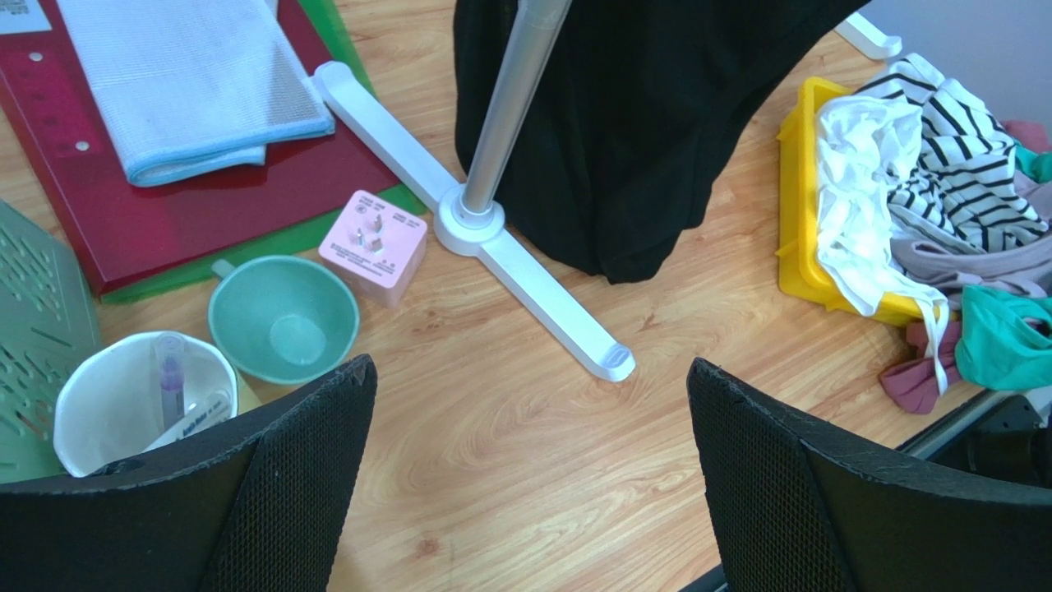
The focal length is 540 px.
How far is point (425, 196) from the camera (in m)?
0.458
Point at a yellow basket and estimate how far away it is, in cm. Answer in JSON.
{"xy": [805, 282], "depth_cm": 50.2}
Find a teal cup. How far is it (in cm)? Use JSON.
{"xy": [283, 307], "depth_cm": 40.0}
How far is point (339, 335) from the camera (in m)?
0.387
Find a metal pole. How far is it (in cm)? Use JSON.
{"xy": [523, 64], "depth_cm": 28.5}
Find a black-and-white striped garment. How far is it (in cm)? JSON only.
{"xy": [955, 204], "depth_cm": 54.8}
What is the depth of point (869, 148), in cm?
50.9
